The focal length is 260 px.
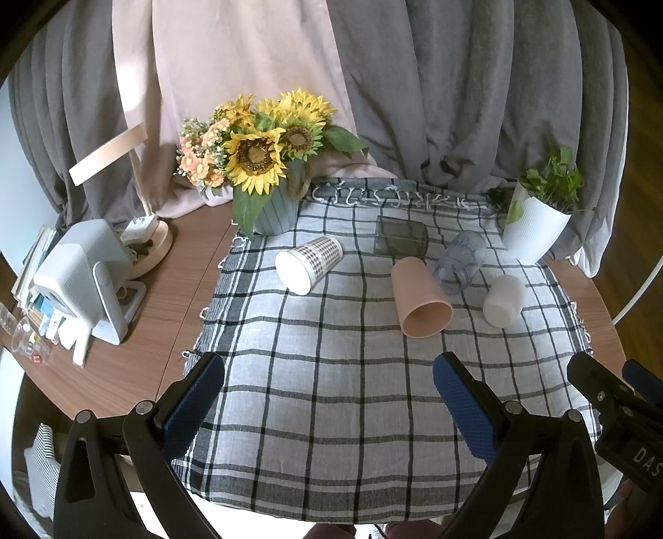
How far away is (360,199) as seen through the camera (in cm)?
57.2

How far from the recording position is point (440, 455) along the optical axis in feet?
0.767

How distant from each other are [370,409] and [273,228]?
0.372 metres

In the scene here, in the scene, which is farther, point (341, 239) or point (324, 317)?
point (341, 239)

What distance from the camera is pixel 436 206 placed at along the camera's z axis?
0.551 meters

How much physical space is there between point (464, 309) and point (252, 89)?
576mm

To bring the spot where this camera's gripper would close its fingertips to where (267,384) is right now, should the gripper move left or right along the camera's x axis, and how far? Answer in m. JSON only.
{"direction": "left", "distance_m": 0.078}

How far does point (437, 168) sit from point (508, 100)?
0.266m

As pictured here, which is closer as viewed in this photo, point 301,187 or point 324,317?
point 324,317

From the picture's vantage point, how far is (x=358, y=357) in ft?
1.087

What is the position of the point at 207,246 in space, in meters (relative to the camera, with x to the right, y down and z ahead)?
(-0.259, -0.076, 0.500)

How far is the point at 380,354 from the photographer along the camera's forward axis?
1.091 feet

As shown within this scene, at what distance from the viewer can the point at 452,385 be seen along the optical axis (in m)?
0.088

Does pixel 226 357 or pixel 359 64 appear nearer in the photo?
pixel 226 357

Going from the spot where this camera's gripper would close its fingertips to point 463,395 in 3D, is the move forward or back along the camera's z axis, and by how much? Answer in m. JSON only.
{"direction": "back", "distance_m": 0.053}

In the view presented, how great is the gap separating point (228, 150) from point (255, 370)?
29.8 centimetres

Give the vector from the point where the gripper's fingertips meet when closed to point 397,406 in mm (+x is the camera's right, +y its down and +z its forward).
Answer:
(87, 121, 153)

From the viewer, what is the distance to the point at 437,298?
0.299 metres

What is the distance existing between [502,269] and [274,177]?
1.499 ft

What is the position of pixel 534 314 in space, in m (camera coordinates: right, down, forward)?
(0.383, 0.062, 0.355)

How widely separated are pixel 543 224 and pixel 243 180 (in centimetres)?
53.8

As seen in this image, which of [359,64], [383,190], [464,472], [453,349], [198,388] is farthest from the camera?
[383,190]

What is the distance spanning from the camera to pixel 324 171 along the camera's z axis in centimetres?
55.5

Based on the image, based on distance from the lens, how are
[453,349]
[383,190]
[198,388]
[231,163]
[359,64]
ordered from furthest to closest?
[383,190] → [359,64] → [453,349] → [231,163] → [198,388]

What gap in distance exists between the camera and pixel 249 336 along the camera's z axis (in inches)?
13.94

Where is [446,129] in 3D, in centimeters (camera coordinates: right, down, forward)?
(25.4, -32.6, 43.2)

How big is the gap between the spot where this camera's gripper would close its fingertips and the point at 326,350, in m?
0.218
